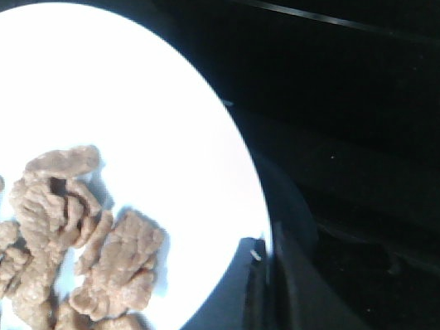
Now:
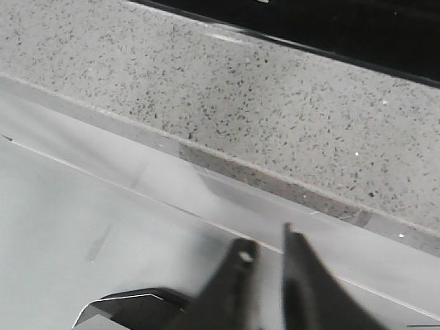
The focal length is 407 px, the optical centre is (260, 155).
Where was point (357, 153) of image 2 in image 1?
out of view
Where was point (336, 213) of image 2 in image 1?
out of view
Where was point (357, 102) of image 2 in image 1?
out of view
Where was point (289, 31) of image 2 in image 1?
out of view
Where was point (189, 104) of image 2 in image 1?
out of view
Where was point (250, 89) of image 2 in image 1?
out of view
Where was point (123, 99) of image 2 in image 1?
out of view
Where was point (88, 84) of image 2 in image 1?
out of view
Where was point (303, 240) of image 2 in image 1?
on the gripper
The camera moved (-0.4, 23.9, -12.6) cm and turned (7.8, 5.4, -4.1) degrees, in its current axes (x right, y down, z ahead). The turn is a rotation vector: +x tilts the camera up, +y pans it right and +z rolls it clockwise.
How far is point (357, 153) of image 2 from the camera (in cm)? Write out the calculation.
Same point in image 1: out of view, so can't triangulate
Estimated depth ≈ 23.3 cm
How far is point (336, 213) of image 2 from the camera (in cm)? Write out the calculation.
Same point in image 1: out of view, so can't triangulate
Estimated depth ≈ 23.7 cm
